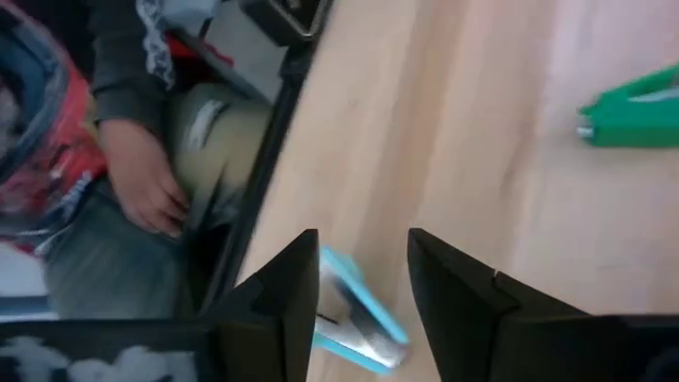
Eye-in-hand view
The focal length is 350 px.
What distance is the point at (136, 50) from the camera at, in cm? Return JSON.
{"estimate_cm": 48.5}
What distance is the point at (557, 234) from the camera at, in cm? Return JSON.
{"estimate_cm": 13.6}
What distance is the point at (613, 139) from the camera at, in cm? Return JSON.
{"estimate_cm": 13.0}
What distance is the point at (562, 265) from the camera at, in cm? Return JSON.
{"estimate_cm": 13.2}
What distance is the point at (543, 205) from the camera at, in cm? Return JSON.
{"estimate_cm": 14.2}
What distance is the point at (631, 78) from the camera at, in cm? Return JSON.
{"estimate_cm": 14.0}
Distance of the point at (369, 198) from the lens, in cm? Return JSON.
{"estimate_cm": 18.3}
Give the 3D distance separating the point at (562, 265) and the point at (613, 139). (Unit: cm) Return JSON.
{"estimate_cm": 5.1}
